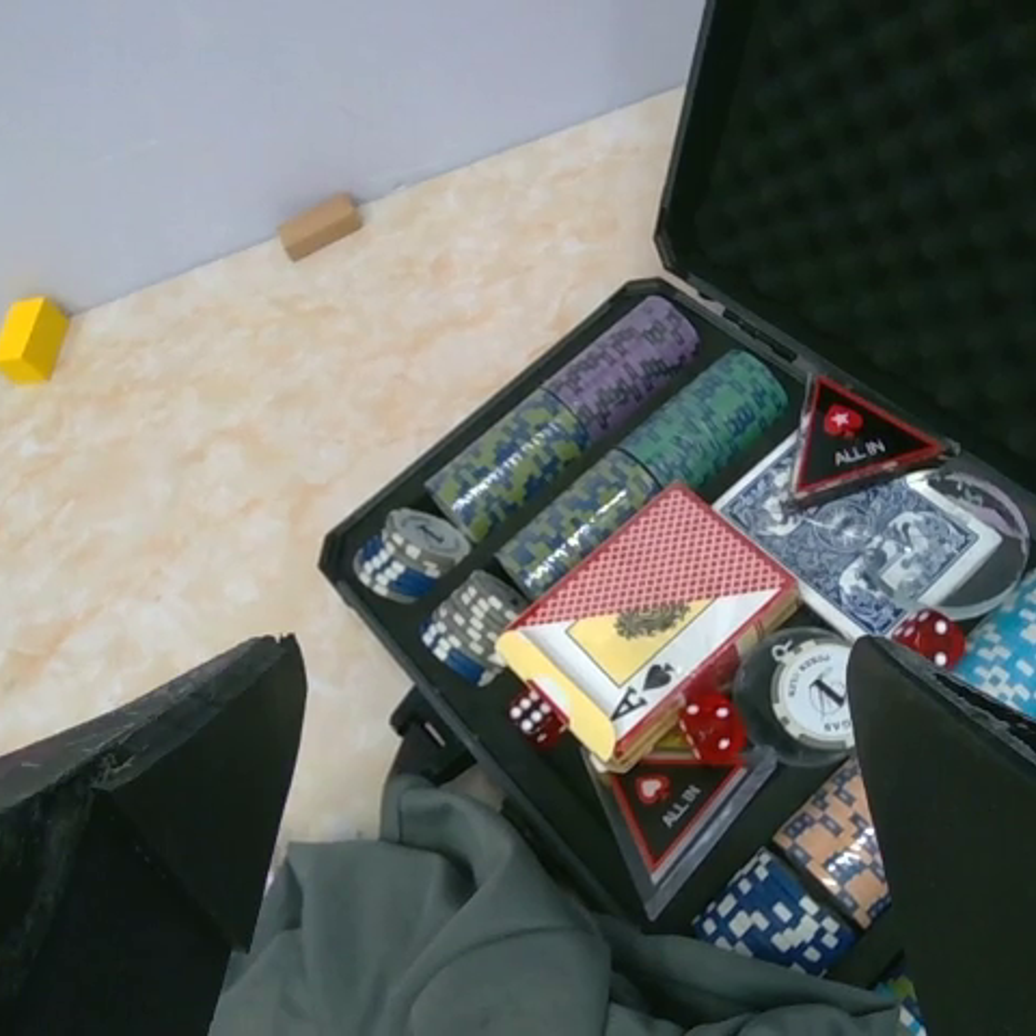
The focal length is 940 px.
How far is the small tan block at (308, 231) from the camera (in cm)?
59.7
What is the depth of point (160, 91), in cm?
51.7
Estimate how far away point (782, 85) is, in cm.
36.8
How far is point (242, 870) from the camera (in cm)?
12.2
